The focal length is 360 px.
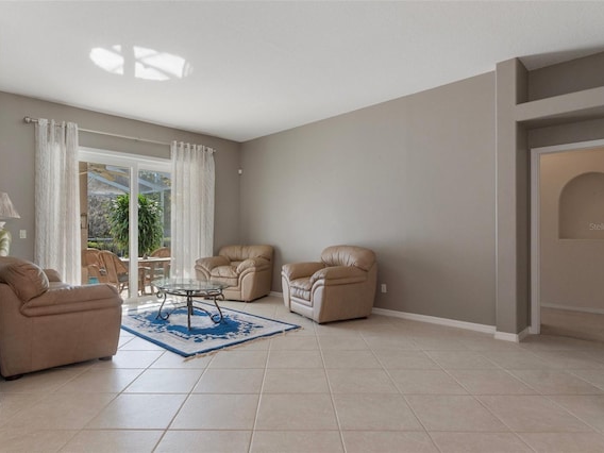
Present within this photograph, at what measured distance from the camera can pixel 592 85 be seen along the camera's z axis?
373 cm

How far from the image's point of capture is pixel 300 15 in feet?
9.61

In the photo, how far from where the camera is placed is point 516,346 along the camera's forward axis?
3703 millimetres

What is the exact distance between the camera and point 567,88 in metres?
3.88

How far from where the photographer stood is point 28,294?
2651mm

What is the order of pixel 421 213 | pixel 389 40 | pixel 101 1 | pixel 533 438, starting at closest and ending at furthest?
1. pixel 533 438
2. pixel 101 1
3. pixel 389 40
4. pixel 421 213

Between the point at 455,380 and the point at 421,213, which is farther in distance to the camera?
the point at 421,213

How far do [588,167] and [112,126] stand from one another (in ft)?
23.7

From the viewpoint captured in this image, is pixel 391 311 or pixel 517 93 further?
pixel 391 311

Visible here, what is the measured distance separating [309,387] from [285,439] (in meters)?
0.68

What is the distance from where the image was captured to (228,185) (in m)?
7.01

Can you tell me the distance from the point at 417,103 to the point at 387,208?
4.64 feet

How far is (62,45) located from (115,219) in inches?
112

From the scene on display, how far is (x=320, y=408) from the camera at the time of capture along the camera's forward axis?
2.36 m

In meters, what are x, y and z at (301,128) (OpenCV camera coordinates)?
(-0.02, -1.67, 6.16)

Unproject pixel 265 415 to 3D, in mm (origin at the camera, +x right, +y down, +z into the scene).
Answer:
(-233, 1187, 2270)

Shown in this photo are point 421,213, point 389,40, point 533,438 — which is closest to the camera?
point 533,438

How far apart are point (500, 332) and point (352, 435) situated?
2.59m

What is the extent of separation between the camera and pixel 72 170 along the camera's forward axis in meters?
4.88

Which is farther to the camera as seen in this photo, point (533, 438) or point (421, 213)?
point (421, 213)

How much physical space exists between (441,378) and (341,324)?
1.73 meters

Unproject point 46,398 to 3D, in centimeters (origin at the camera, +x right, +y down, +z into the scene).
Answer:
(-177, 119, 243)

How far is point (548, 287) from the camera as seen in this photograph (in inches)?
229
